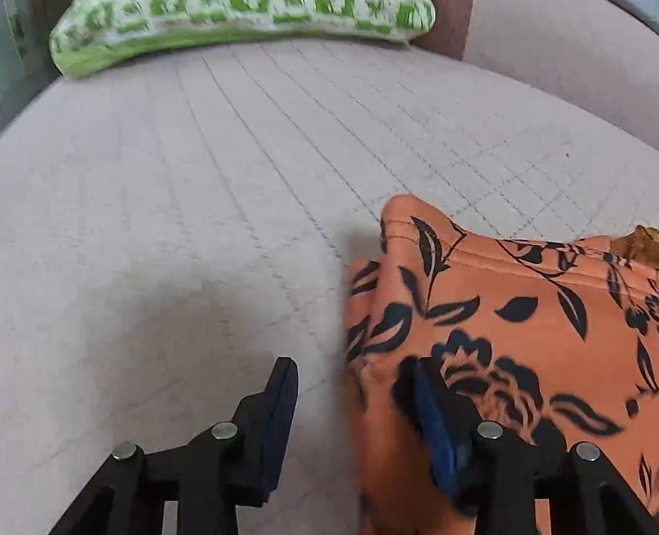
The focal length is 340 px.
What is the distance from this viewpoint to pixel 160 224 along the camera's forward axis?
18.1 centimetres

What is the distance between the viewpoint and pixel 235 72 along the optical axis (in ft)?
1.002

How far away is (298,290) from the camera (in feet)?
0.529

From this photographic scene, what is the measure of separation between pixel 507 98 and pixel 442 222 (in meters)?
0.303

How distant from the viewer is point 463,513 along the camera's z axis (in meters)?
0.086

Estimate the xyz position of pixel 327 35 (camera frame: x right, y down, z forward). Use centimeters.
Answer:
(-0.7, -28.6, 35.2)

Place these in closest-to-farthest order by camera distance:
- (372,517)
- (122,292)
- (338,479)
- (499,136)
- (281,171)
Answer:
(372,517), (338,479), (122,292), (281,171), (499,136)

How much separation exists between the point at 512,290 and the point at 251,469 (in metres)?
0.129

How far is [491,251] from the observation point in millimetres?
147

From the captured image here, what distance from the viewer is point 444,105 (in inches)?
11.41

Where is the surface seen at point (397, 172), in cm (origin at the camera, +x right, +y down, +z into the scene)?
(4.4, -6.3, 21.9)

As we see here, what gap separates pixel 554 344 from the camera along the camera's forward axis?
127mm

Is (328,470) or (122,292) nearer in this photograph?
(328,470)

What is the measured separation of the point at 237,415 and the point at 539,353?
12.2 centimetres

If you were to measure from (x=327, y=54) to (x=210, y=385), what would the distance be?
361mm

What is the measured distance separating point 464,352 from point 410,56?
0.390 metres

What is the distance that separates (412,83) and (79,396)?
374 millimetres

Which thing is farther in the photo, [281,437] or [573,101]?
[573,101]

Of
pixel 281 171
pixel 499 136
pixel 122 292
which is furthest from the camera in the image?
pixel 499 136

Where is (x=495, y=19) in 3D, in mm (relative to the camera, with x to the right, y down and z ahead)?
(234, -368, 359)

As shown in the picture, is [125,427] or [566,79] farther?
[566,79]

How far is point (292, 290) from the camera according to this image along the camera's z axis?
0.161m

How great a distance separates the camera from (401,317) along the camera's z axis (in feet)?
0.391
